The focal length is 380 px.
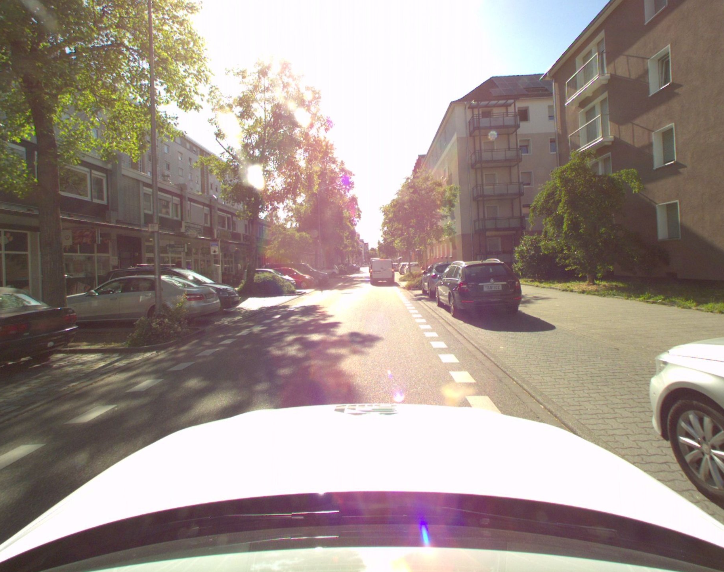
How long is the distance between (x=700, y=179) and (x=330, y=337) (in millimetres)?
13507

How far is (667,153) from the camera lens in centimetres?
1430

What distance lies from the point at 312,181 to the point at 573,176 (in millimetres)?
14397

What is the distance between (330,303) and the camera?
51.9 ft

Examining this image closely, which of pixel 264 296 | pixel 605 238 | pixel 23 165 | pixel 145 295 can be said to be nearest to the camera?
pixel 23 165

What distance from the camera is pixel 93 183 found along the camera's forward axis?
19680 millimetres

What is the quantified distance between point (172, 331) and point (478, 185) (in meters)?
28.0

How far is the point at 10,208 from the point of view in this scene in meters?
14.4

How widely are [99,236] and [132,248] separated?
622cm

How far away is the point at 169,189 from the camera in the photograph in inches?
1003

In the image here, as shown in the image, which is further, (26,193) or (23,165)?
(26,193)

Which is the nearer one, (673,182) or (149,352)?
(149,352)

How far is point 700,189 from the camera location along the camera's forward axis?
41.5ft

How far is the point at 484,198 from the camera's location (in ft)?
108

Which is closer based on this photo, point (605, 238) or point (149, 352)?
point (149, 352)

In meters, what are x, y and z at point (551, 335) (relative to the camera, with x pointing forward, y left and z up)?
(7.30, -3.56, -0.91)

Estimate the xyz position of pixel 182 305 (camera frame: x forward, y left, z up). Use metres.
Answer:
(10.57, 4.93, -0.51)

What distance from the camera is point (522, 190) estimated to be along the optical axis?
102 ft

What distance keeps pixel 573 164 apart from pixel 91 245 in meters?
20.0

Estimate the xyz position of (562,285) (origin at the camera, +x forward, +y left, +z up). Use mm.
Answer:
(16096, -8331, 28)

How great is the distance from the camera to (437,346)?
713 cm

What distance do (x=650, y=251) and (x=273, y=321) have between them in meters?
14.3

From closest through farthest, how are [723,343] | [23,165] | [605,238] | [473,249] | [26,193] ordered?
[723,343]
[23,165]
[26,193]
[605,238]
[473,249]
